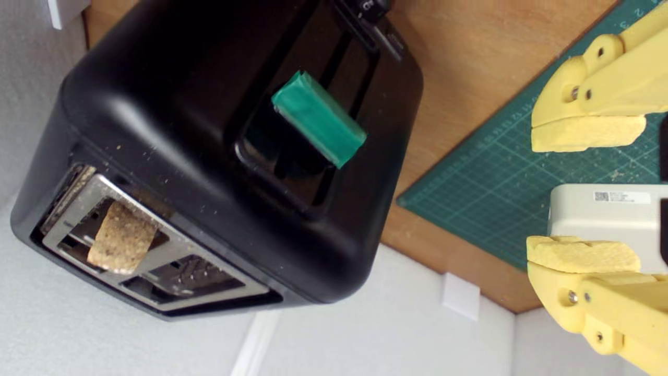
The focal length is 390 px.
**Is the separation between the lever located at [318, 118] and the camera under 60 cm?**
Yes.

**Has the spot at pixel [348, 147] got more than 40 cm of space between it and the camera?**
No.

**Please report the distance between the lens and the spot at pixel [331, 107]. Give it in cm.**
24.5 cm.

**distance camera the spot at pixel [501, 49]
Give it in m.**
0.409 m.

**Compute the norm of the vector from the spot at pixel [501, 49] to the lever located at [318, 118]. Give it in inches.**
10.6 in.

